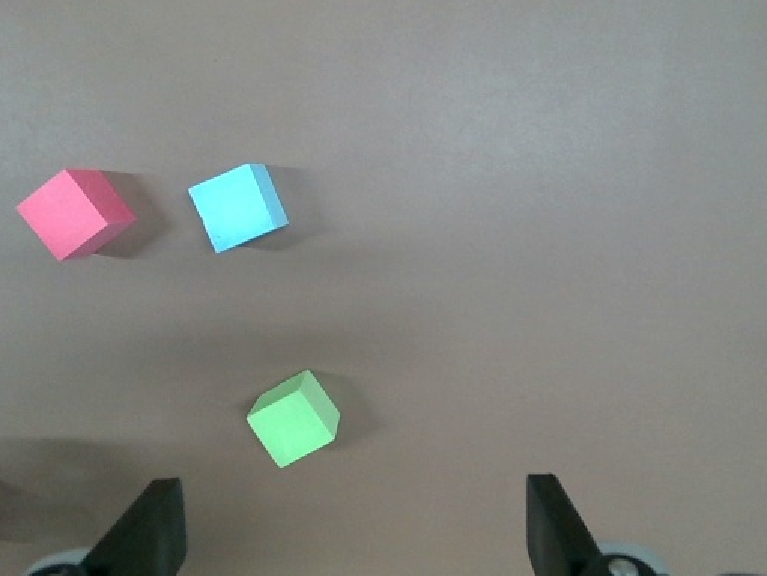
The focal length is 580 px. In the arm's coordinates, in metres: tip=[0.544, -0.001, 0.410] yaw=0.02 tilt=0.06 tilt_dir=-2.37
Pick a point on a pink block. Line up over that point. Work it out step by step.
Pink block: at (77, 212)
Going straight down, the gripper lands at: (398, 267)
Error right in the image ≈ -0.278 m
Error up in the image ≈ 0.061 m
Image right, in the arm's axes = (cos(yaw), sin(yaw)) = (cos(0.02), sin(0.02)) = (1.000, 0.020)
Image up, in the arm's axes = (-sin(yaw), cos(yaw)) = (-0.020, 1.000)
Move = error right × image right + error up × image up = -0.278 × (1.000, 0.020) + 0.061 × (-0.020, 1.000) = (-0.279, 0.055) m
Goal = tip + move = (0.544, -0.001) + (-0.279, 0.055) = (0.265, 0.054) m
Length of the move = √((-0.279)² + 0.055²) = 0.284 m
Lined up already (within 0.02 m)? 0.284 ≥ 0.02, so no
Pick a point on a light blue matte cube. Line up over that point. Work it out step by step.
Light blue matte cube: at (236, 202)
Going straight down, the gripper lands at: (398, 267)
Error right in the image ≈ -0.137 m
Error up in the image ≈ 0.068 m
Image right, in the arm's axes = (cos(yaw), sin(yaw)) = (cos(0.02), sin(0.02)) = (1.000, 0.020)
Image up, in the arm's axes = (-sin(yaw), cos(yaw)) = (-0.020, 1.000)
Move = error right × image right + error up × image up = -0.137 × (1.000, 0.020) + 0.068 × (-0.020, 1.000) = (-0.138, 0.065) m
Goal = tip + move = (0.544, -0.001) + (-0.138, 0.065) = (0.406, 0.064) m
Length of the move = √((-0.138)² + 0.065²) = 0.153 m
Lined up already (within 0.02 m)? 0.153 ≥ 0.02, so no
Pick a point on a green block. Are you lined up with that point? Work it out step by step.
Green block: at (294, 418)
Going straight down, the gripper lands at: (398, 267)
Error right in the image ≈ -0.096 m
Error up in the image ≈ -0.129 m
Image right, in the arm's axes = (cos(yaw), sin(yaw)) = (cos(0.02), sin(0.02)) = (1.000, 0.020)
Image up, in the arm's axes = (-sin(yaw), cos(yaw)) = (-0.020, 1.000)
Move = error right × image right + error up × image up = -0.096 × (1.000, 0.020) + (-0.129) × (-0.020, 1.000) = (-0.093, -0.131) m
Goal = tip + move = (0.544, -0.001) + (-0.093, -0.131) = (0.451, -0.132) m
Length of the move = √((-0.093)² + (-0.131)²) = 0.161 m
Lined up (within 0.02 m)? 0.161 ≥ 0.02, so no
